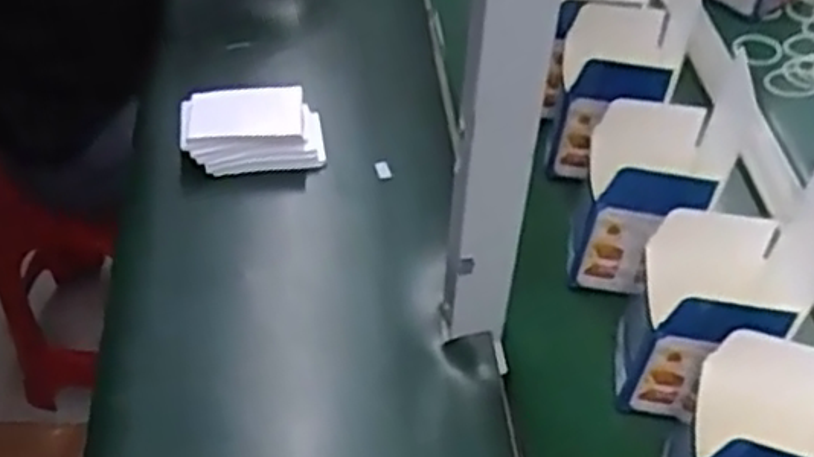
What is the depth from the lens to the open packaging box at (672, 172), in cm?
70.7
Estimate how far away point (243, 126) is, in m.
0.816
